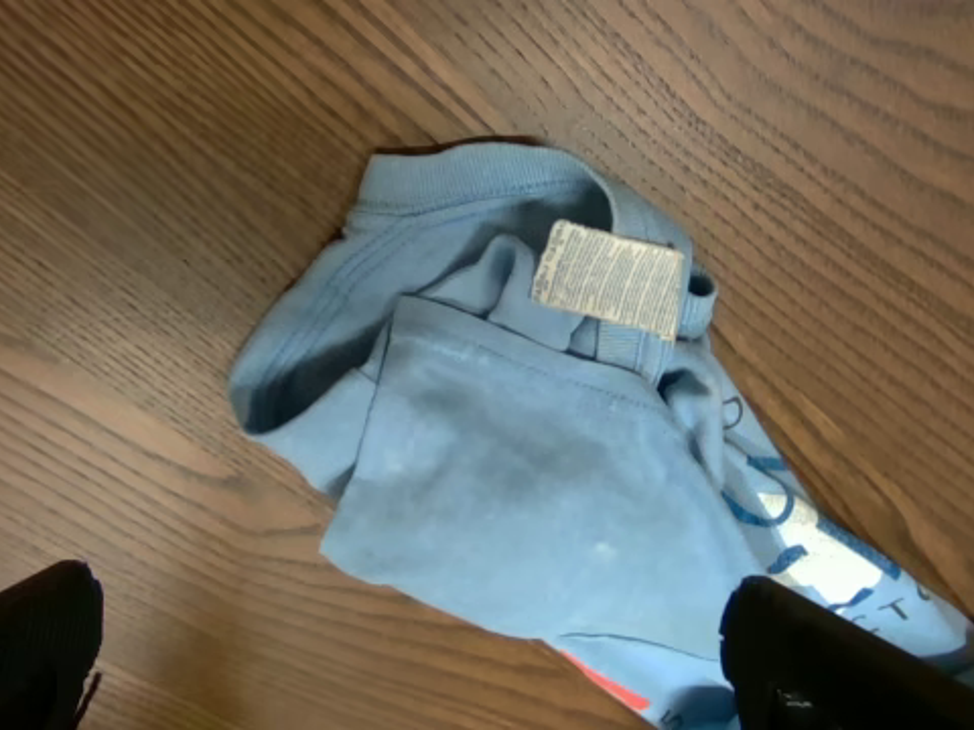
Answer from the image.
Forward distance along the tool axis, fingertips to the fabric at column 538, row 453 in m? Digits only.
0.116
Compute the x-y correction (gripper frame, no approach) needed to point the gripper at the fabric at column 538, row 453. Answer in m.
right 0.042, down 0.051
